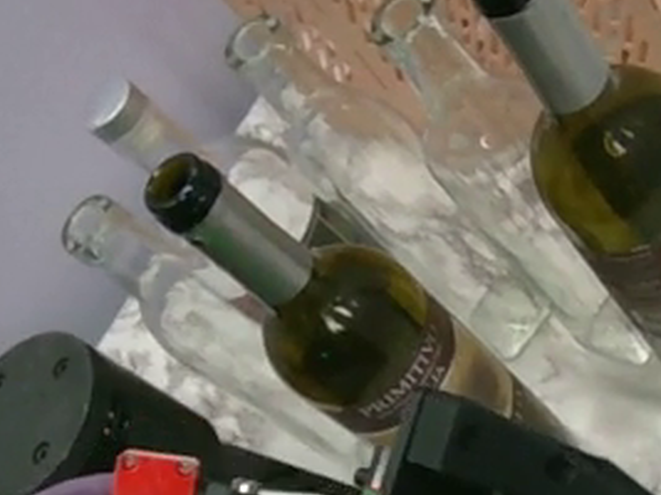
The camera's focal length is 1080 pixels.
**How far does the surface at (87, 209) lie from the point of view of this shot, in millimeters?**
498 mm from the camera.

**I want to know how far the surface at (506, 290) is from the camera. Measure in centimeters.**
Somewhere near 67.4 cm.

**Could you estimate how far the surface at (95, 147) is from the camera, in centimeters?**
I'd say 90.6 cm.

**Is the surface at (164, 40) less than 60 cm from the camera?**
no

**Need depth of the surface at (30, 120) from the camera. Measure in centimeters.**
86.9 cm.

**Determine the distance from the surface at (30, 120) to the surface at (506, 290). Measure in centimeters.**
My estimate is 40.3 cm.

